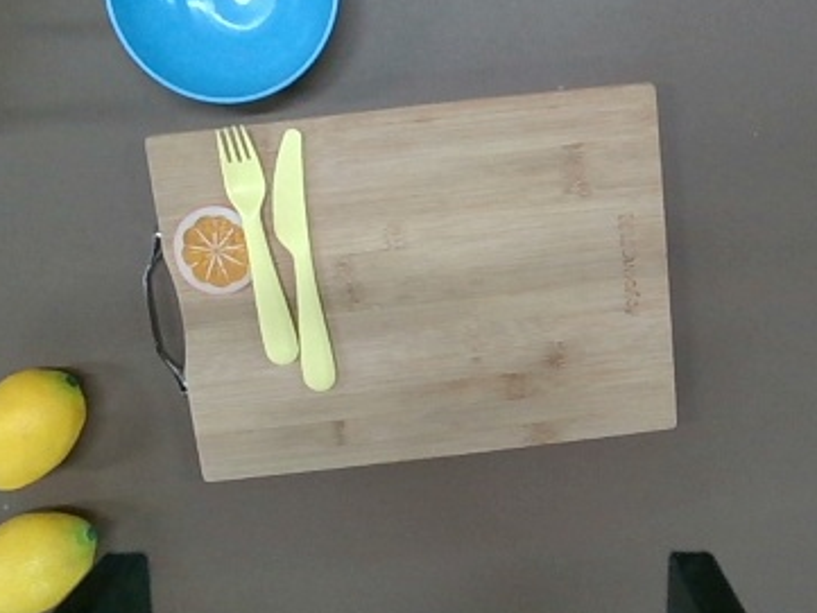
the orange near (211,240) lateral displacement from the fingertips: 154 mm left
the cutting board near (492,229) depth along approach from the fingertips: 413 mm
gripper lateral delta to the cutting board near (492,229): 26 mm right
the orange near (211,240) ahead of fingertips along the tool axis: 401 mm
Fingers up or down in cam image for the orange near (211,240): Up
